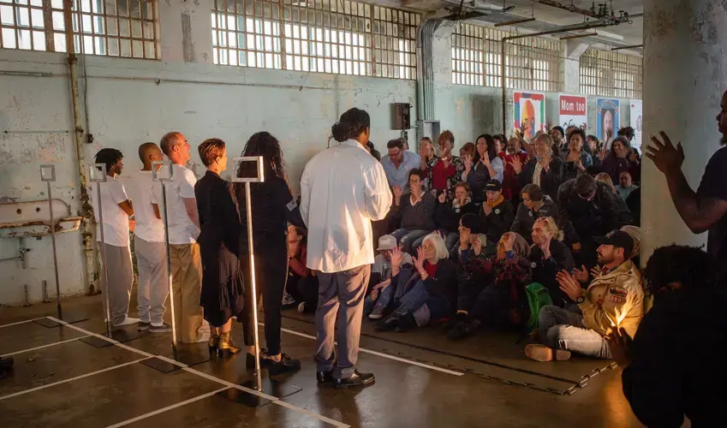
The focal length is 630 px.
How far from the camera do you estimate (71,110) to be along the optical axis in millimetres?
6926

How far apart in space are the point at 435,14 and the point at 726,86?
23.8 feet

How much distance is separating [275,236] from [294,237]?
76.6 inches

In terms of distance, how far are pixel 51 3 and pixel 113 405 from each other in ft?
16.0

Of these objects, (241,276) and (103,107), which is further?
(103,107)

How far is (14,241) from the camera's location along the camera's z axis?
6.73m

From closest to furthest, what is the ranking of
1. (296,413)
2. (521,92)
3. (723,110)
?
(723,110) < (296,413) < (521,92)

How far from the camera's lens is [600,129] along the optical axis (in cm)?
1527

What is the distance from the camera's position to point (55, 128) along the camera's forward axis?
22.4 feet

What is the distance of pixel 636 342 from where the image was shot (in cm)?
200

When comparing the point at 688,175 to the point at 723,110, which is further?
the point at 688,175

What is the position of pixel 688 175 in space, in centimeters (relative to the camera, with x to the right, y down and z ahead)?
(210, -25, 404)

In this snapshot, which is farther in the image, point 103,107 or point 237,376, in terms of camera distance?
point 103,107

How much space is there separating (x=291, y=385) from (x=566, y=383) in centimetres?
179

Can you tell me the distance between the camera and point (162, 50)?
7.60 m

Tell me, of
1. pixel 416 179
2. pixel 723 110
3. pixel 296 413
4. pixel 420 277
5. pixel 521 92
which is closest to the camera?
pixel 723 110

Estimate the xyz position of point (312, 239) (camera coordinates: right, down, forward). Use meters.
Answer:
(-0.33, 0.16, 3.98)

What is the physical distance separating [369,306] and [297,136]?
3821mm

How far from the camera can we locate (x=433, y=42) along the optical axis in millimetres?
10961

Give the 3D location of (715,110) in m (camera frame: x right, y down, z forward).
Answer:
(2.18, -0.64, 3.88)

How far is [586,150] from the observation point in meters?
8.76

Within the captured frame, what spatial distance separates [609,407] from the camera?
369 cm

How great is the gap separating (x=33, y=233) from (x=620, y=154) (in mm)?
6660
